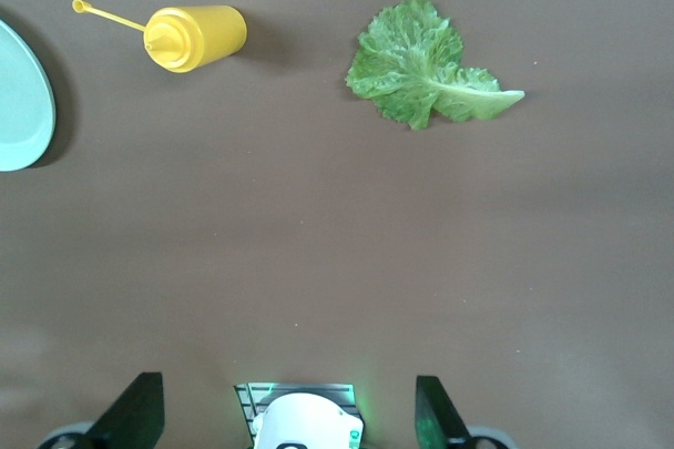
Q1. Along the viewing direction, how far away is the lettuce at 425,67?
a. 16.9 inches
b. 9.2 inches
A1. a.

Q2. What's the lateral misalignment of the lettuce at 425,67 relative to the jaws?
a. 4.6 inches to the right
b. 4.6 inches to the left
A2. a.

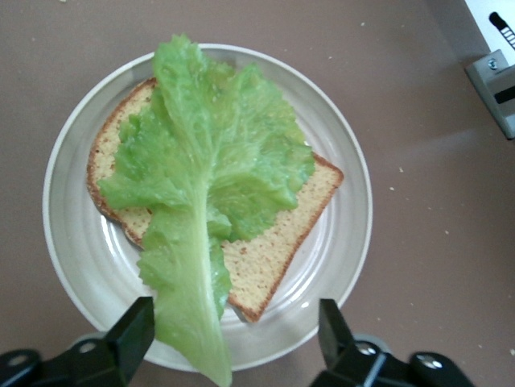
Q3. Along the viewing direction, how far away is the beige plate at 338,267?
a. 5.8 inches
b. 8.4 inches
c. 4.1 inches
A3. b.

Q4. What's the lateral misalignment of the ruffled green lettuce leaf at 210,161 relative to the jaws?
A4. 0.6 inches to the left

